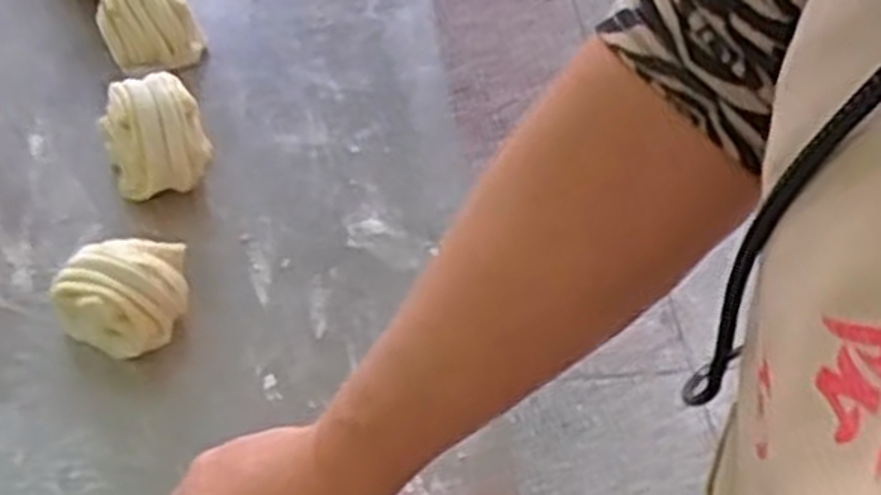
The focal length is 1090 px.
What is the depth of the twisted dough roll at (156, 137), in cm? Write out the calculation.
Opposite edges: (148, 73), (175, 195)
True size ≈ 7.4 cm
Size in the image = √((175 − 148)² + (195 − 73)²) = 125 px
Distance from the camera = focal length × true size ÷ size in the image = 1090 × 7.4 ÷ 125 = 64.5 cm
